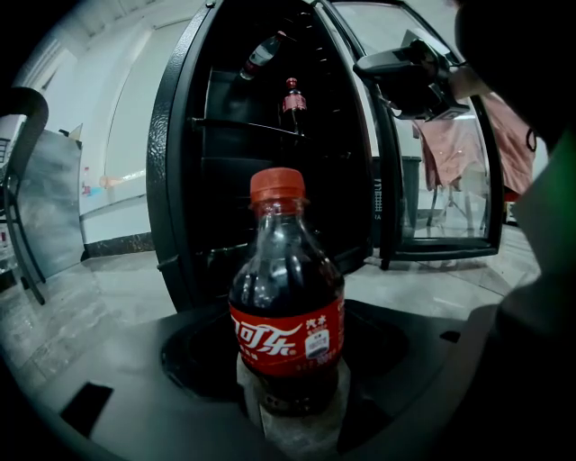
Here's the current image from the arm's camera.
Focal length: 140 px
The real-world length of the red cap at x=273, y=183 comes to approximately 4.4cm.
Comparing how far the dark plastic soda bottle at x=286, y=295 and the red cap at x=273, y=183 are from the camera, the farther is the red cap.
